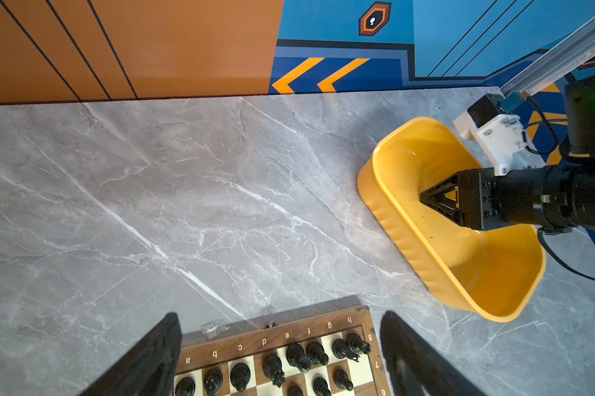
Starting at the middle of the photo, does the path to the yellow plastic tray at (480, 271) head away from or towards the left border?
=> away from
Compared with the left side of the image, does the right side show more or less of the yellow plastic tray at (480, 271)?
=> more
